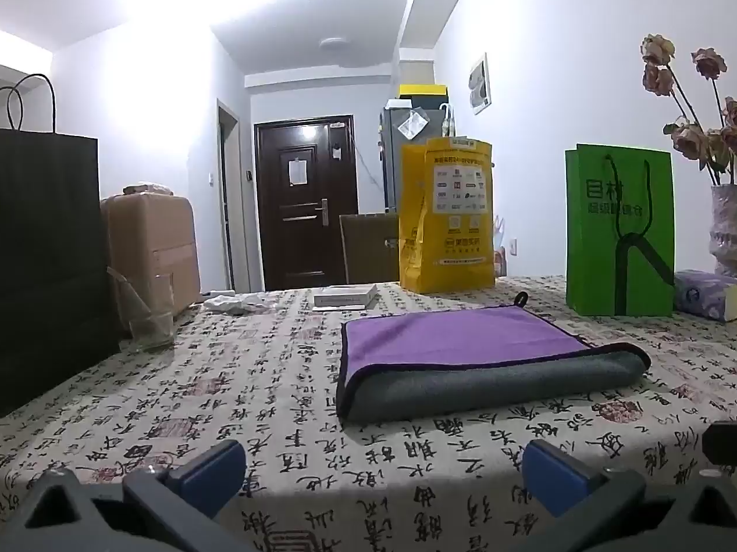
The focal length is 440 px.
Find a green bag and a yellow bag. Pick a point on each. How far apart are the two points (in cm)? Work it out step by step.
Green bag: at (621, 207), depth: about 57.9 cm
Yellow bag: at (447, 228), depth: about 81.0 cm
Offset in the image plane: about 24.7 cm
Depth offset = 81.0 - 57.9 = 23.1 cm
Straight-line distance = sqrt(offset in the image plane^2 + depth offset^2) = sqrt(24.7^2 + 23.1^2) = 33.8 cm
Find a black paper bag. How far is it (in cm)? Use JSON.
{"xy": [24, 307], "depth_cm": 37.4}
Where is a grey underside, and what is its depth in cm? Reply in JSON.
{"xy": [388, 396], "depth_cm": 33.6}
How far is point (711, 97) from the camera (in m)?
0.705
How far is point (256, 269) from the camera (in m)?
4.665
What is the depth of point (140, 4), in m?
2.098
